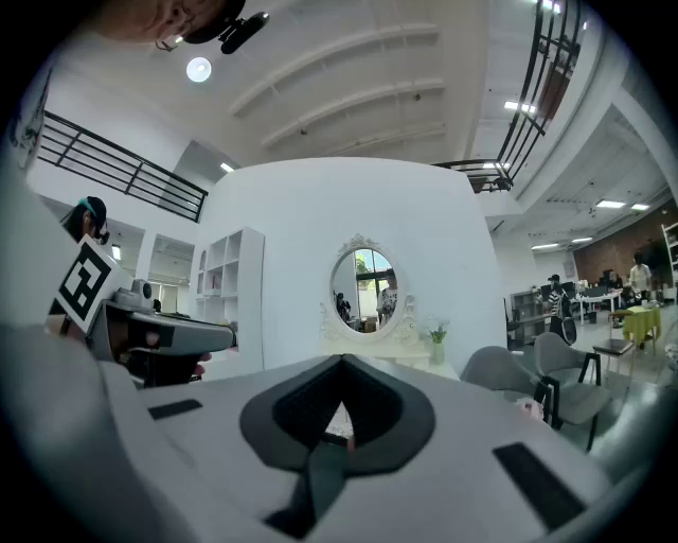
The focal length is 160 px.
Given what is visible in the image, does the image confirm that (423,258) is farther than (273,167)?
No

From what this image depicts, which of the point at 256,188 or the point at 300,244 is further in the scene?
the point at 256,188

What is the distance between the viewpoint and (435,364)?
0.749 meters

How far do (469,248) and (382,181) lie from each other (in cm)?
76.6

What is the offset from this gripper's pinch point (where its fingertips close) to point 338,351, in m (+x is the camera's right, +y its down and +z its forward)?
(-0.016, 0.419, 0.816)

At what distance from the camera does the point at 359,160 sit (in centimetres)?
118.3

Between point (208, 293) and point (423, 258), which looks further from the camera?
point (208, 293)

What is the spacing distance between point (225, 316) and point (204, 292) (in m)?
0.312

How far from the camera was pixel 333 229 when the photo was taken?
1141mm

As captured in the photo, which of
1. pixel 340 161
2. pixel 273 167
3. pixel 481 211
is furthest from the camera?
pixel 273 167

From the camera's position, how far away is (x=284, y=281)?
122.4cm

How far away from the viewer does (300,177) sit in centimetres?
135.9

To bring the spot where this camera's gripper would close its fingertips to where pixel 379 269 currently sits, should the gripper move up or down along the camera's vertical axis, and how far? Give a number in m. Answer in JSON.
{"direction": "up", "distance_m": 0.081}

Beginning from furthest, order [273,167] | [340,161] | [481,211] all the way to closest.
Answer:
1. [273,167]
2. [340,161]
3. [481,211]

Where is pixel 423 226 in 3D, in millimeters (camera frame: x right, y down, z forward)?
(526, -311, 954)

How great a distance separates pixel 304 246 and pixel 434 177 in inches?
43.93

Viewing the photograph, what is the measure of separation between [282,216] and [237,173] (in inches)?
54.04

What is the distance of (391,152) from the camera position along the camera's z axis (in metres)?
3.337

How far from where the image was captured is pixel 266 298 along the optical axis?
1270 mm

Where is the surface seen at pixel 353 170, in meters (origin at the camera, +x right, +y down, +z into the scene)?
(0.091, -0.857, 1.182)

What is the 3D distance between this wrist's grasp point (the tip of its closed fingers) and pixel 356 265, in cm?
96.6

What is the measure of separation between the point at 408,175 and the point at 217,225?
218.0 cm

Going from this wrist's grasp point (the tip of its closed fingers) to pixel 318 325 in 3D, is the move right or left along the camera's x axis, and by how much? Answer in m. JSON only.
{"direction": "left", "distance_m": 0.156}

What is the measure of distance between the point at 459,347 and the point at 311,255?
1.151 m

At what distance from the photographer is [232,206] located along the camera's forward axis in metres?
1.652

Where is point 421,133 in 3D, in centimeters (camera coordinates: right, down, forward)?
(193.1, -345.9, 293.0)

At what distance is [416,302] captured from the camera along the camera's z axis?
894 mm
